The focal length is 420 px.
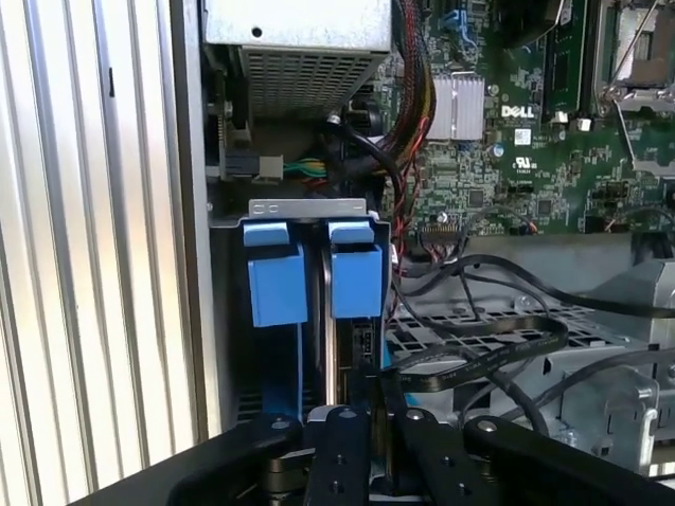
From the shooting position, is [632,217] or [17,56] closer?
[17,56]

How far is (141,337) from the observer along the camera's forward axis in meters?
0.30

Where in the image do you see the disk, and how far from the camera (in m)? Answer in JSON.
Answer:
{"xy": [357, 278], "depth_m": 0.164}

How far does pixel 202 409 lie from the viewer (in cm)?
14.9

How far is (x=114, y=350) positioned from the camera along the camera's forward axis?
0.30 m

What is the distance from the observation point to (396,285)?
318mm

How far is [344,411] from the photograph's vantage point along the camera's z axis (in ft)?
0.35

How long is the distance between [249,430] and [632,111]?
0.38 meters

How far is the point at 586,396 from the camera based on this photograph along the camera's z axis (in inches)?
9.37

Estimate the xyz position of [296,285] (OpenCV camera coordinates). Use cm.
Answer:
(-1.6, 1.2, 16.1)

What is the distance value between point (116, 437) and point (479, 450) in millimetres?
302

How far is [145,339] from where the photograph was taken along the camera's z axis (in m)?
0.30

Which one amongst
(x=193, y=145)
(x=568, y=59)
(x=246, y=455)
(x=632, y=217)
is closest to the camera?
(x=246, y=455)

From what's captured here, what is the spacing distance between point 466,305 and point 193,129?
0.871 ft

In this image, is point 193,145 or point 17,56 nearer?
point 193,145

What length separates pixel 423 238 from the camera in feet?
1.02

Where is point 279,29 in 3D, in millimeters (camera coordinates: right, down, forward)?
(-19, -73, 137)

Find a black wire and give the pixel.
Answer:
[469,354]

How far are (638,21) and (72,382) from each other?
493 millimetres
